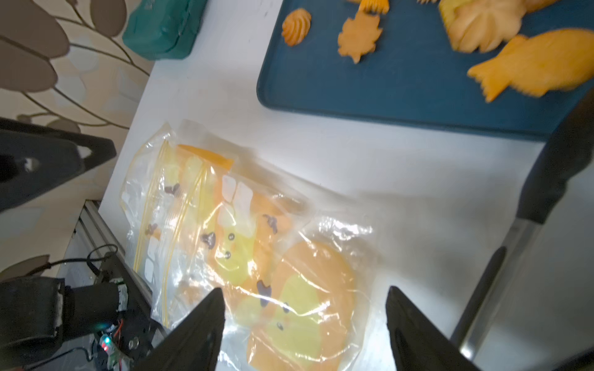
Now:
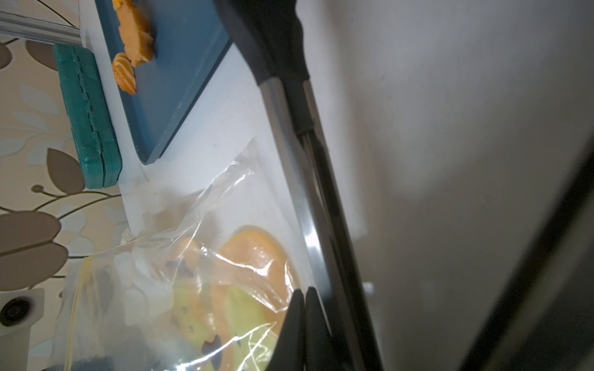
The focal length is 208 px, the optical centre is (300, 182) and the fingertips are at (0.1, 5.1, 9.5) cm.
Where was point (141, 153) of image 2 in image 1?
[261, 92]
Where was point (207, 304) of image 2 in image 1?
[274, 263]
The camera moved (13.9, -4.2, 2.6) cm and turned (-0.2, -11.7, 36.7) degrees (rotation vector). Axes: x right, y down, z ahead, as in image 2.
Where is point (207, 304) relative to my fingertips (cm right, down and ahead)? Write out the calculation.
Match in image 1: (274, 263)
Lens distortion: small
With the camera's turn undone = (274, 263) rotated by (0.2, 11.7, -36.7) degrees = (368, 250)
Disparity in x = 368 - 207 = 161 px
Pixels from centre = 368 - 300 = 68 px
Depth = (focal length * move right - pixels from centre * move ahead) / disparity = (208 * 13.9 - 68 * 2.6) / 161 = (2891.2 - 176.8) / 161 = 2714.4 / 161 = 16.9 cm
Right of the camera ≈ -7.6 cm
Down from the camera ≈ 9.3 cm
Offset = (right, down, depth) - fingertips = (-7.6, 9.3, 16.9) - (0.1, 5.1, 9.5) = (-7.7, 4.2, 7.4) cm
Is that point where the fingertips would close? no
